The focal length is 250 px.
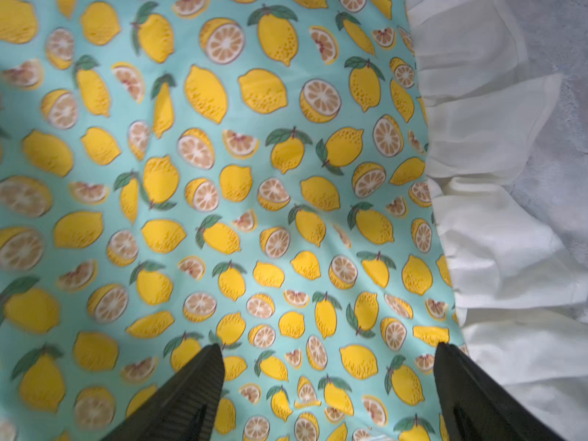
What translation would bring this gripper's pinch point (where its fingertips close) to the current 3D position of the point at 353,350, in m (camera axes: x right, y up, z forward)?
(0.029, -0.028, 0.063)

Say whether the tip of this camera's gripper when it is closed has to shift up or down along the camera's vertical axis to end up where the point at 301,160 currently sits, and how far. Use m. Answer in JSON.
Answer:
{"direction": "up", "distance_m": 0.081}

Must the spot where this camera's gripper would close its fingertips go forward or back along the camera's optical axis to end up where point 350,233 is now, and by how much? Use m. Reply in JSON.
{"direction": "forward", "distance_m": 0.051}

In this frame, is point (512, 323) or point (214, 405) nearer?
point (214, 405)

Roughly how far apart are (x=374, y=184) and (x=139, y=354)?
17.0cm

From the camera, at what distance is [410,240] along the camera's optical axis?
14.3cm

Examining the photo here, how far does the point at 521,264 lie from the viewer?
0.140 meters

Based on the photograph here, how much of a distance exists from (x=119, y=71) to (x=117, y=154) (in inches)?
1.58

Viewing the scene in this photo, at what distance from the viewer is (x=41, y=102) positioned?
0.486 ft

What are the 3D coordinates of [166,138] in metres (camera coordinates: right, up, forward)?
(-0.066, 0.041, 0.138)

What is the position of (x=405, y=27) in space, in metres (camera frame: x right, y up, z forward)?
(0.072, 0.116, 0.152)

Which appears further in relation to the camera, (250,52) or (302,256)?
(302,256)

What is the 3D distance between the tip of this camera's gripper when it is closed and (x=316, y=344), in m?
0.079

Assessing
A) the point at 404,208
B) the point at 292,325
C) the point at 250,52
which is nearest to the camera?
the point at 250,52

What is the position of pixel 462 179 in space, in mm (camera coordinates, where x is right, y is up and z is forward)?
(107, 24, 146)

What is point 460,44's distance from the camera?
0.156 m

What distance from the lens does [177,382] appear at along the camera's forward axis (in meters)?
0.080

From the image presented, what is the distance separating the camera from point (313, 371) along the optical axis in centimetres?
17.3

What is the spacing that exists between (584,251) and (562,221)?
0.023 m

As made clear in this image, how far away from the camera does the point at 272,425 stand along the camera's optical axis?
188 millimetres

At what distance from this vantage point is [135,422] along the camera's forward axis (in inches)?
2.65

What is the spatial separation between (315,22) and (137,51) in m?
0.090

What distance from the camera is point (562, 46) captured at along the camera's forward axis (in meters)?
0.151

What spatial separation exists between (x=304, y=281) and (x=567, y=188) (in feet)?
0.608

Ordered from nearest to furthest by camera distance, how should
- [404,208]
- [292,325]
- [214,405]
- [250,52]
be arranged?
[214,405] < [250,52] < [404,208] < [292,325]

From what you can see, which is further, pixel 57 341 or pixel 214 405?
pixel 57 341

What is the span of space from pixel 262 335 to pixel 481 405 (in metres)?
0.139
